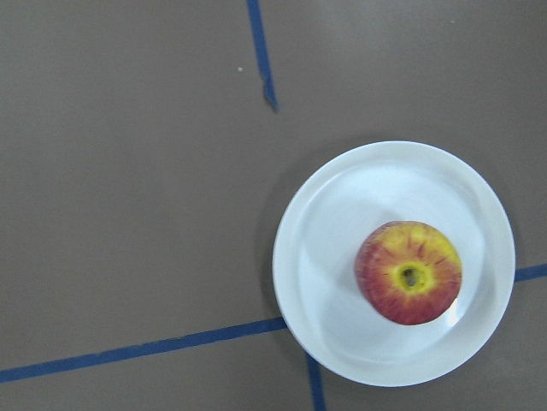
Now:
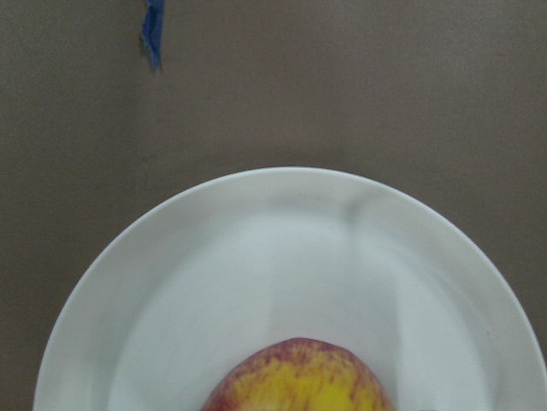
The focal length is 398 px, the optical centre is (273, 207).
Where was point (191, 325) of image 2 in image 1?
[332, 234]
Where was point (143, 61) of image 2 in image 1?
[269, 108]
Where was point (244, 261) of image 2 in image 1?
[350, 197]
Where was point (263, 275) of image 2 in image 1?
[361, 201]
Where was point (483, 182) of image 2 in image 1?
[456, 129]
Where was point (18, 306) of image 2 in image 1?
[243, 249]
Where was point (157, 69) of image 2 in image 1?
[278, 111]
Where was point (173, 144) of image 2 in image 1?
[297, 148]
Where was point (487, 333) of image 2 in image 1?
[474, 200]
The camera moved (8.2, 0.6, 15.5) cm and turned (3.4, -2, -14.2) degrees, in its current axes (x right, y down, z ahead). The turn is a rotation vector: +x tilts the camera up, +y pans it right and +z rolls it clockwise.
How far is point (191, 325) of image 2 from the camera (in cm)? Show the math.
Match in image 1: (332, 234)
Lens distortion: small
Corrected for the turn = (332, 234) rotated by (-3.4, 2, 14.2) degrees = (335, 273)
Parallax in x = 335 - 191 = 144 px
Pixels from centre = 335 - 273 = 62 px
Depth = (focal length × move right - pixels from centre × move ahead) / parallax = (398 × 8.2 - 62 × 15.5) / 144 = (3263.6 - 961) / 144 = 2302.6 / 144 = 16.0 cm
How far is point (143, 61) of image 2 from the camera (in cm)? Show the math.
Match in image 1: (269, 108)
Lens distortion: small
Corrected for the turn = (269, 108) rotated by (-3.4, 2, 14.2) degrees = (304, 136)
Parallax in x = 304 - 143 = 161 px
Pixels from centre = 304 - 273 = 31 px
Depth = (focal length × move right - pixels from centre × move ahead) / parallax = (398 × 8.2 - 31 × 15.5) / 161 = (3263.6 - 480.5) / 161 = 2783.1 / 161 = 17.3 cm
